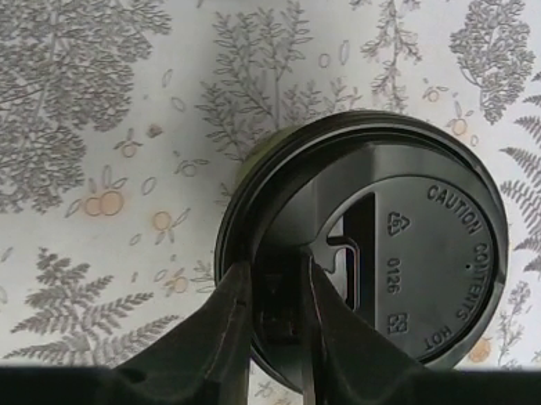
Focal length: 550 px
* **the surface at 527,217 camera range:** 33.3 cm.
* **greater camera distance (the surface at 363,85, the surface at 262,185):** The surface at 363,85.
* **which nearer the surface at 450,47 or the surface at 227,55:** The surface at 227,55.
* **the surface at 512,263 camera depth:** 33.9 cm.
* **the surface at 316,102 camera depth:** 26.4 cm.
